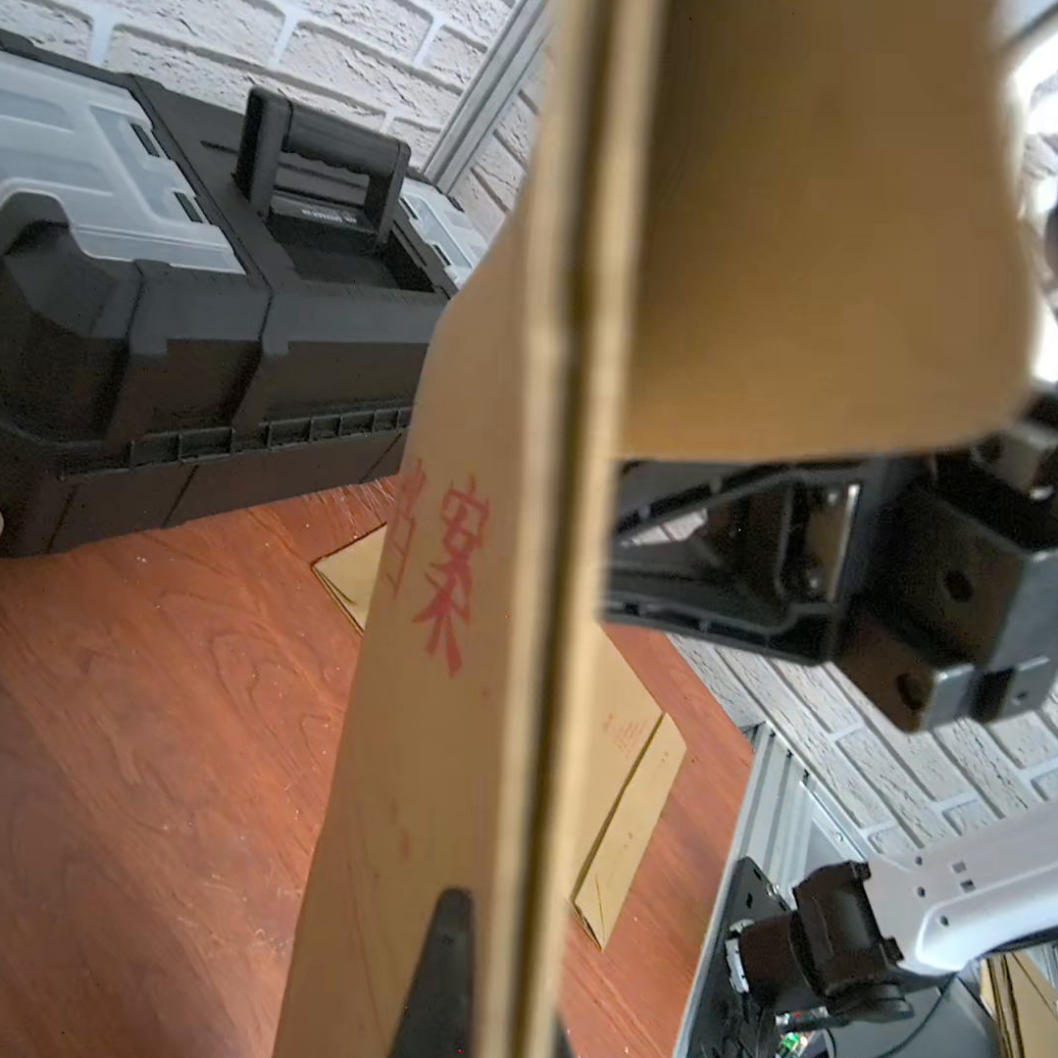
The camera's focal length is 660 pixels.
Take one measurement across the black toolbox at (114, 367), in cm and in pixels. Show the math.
Physical span ≈ 24.9 cm
Endpoints: (74, 545), (176, 94)
Span in the image = √((176 − 74)² + (545 − 94)²) = 462 px
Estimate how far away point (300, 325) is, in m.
0.359
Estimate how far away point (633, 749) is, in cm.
61.3
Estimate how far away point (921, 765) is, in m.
0.736
